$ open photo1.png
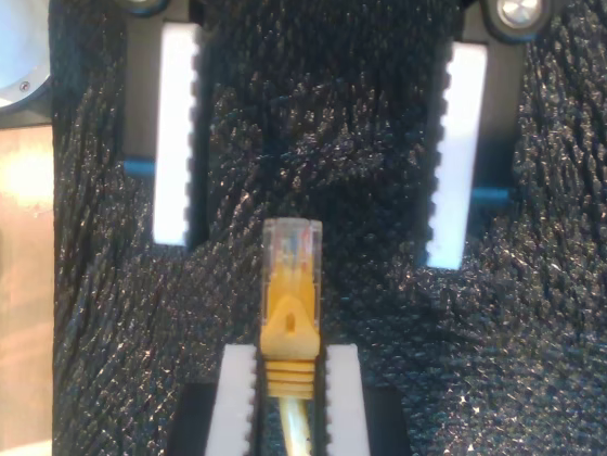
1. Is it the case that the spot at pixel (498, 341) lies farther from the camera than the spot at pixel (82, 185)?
no
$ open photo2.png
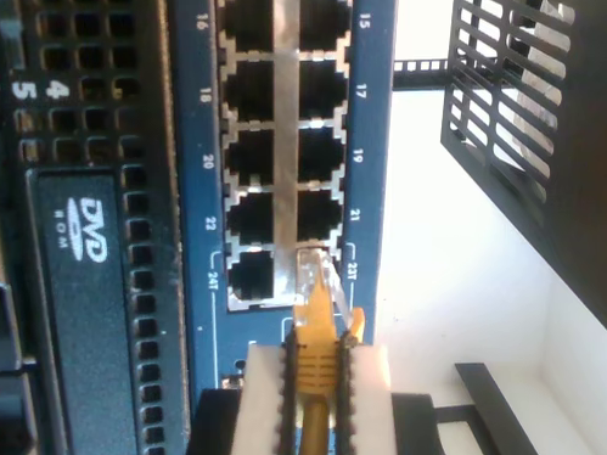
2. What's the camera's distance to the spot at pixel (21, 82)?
13.0 cm
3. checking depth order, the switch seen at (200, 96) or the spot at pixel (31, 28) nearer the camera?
the spot at pixel (31, 28)
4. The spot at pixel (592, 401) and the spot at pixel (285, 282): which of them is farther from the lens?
the spot at pixel (592, 401)
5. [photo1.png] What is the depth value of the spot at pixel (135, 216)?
43.1 cm
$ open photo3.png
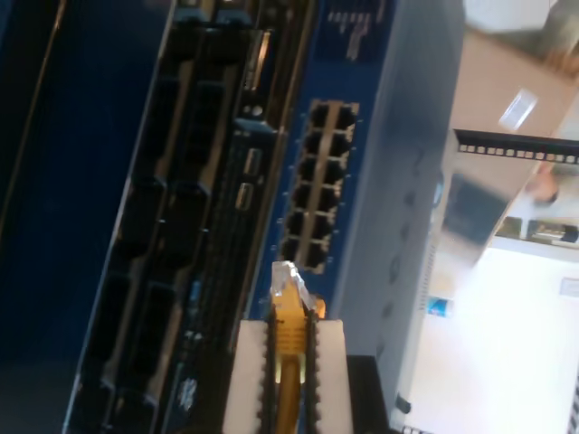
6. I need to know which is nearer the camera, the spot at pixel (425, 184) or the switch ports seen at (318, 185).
the switch ports seen at (318, 185)
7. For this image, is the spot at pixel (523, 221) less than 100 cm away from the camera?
no
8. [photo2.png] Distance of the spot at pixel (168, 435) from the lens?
17.0 cm
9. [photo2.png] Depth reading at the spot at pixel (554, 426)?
439.4 cm
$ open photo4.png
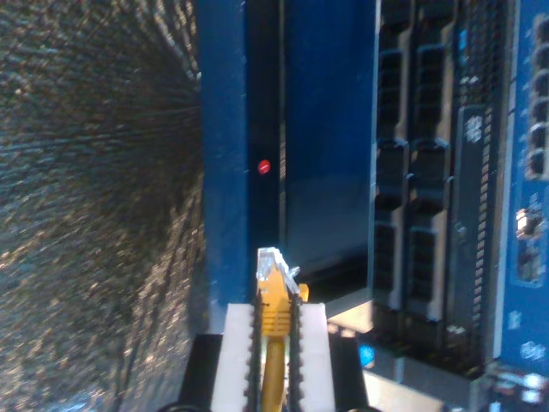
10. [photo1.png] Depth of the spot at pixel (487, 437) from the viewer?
37.4 cm
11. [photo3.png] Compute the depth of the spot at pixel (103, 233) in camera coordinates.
45.8 cm
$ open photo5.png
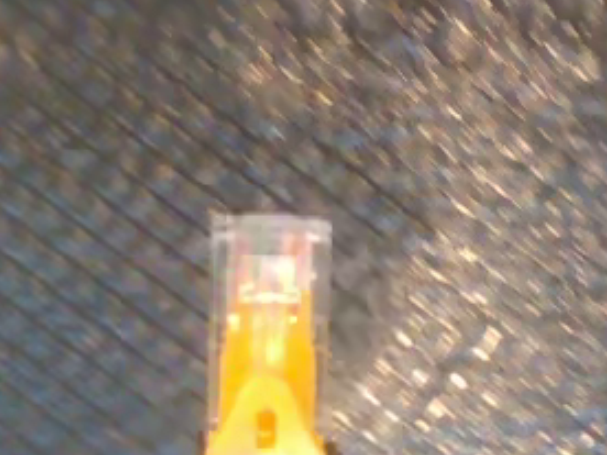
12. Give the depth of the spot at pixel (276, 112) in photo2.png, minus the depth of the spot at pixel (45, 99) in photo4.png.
-14.4 cm
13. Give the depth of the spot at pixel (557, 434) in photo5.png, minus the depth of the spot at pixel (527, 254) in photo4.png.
4.9 cm
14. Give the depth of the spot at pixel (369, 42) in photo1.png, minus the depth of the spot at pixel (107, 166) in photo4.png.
8.8 cm
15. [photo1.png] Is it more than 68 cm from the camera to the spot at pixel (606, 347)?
no
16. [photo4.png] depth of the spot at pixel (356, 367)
20.0 cm
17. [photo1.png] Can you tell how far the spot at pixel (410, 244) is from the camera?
39.5 cm
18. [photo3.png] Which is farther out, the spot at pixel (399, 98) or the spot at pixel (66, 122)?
the spot at pixel (66, 122)
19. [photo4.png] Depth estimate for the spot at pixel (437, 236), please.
33.1 cm
